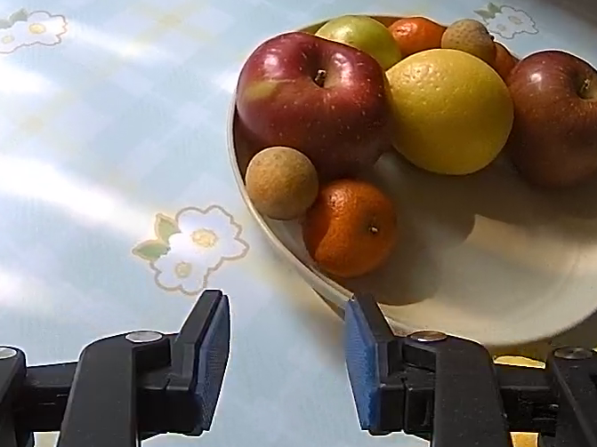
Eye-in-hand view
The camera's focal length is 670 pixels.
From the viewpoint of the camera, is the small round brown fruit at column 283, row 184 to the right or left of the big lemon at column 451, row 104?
left
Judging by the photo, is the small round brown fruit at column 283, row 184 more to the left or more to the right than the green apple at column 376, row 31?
left
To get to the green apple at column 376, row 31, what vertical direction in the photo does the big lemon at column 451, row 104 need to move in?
up
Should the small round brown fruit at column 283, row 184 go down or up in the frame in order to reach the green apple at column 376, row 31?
up
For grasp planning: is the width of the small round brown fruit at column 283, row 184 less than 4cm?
yes
